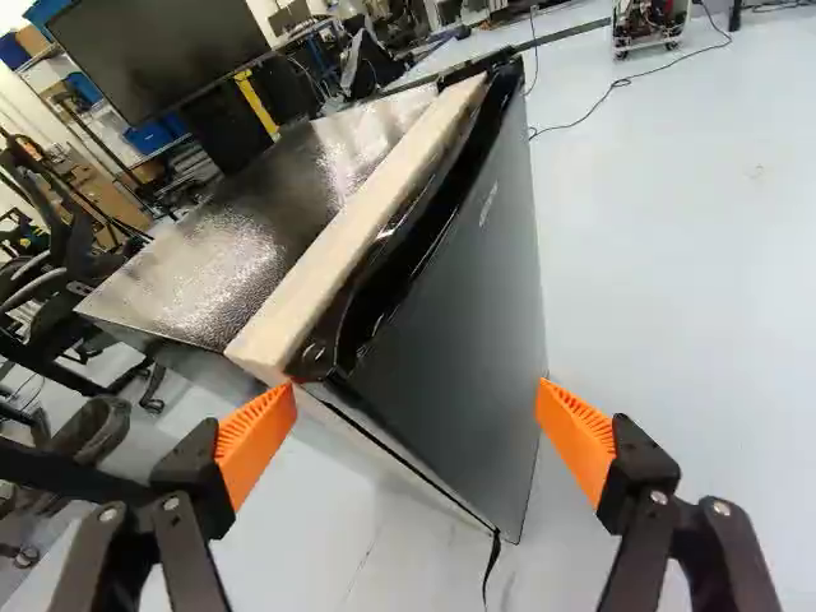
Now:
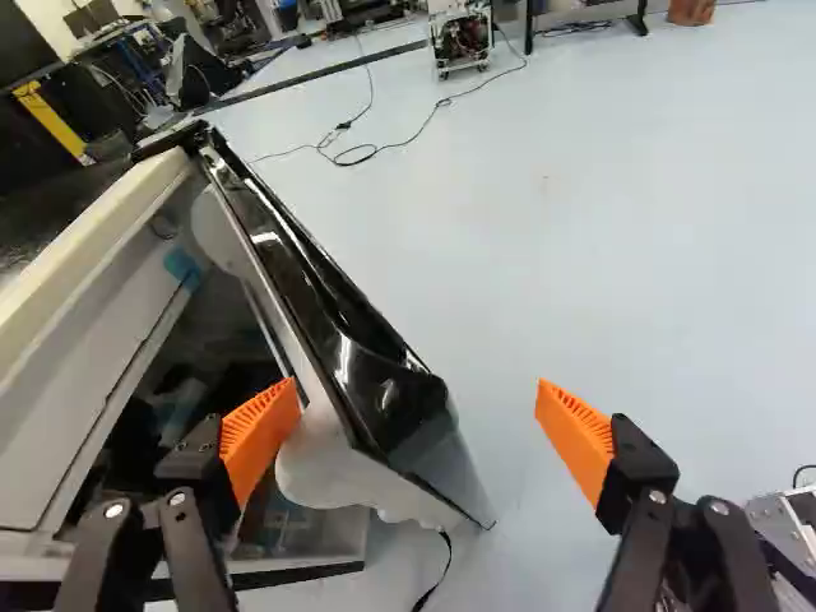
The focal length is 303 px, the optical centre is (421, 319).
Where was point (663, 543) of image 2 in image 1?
on the gripper
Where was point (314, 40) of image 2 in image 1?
[474, 30]
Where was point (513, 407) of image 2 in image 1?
[697, 422]
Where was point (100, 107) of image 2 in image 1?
[293, 94]
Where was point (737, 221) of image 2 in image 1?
out of view
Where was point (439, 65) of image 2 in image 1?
[618, 44]
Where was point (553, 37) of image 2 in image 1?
[768, 12]
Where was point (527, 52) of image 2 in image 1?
[732, 29]
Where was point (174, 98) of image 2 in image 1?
[346, 90]
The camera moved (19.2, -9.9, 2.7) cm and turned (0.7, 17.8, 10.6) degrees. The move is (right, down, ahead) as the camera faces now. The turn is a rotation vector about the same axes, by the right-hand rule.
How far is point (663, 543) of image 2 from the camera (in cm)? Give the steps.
Match in image 1: it moves with the camera, so can't triangulate
Depth by eye: about 8.8 cm
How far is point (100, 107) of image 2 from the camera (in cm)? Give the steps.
Match in image 1: (293, 94)
Lens distortion: too large to triangulate
Depth by eye: about 278.4 cm
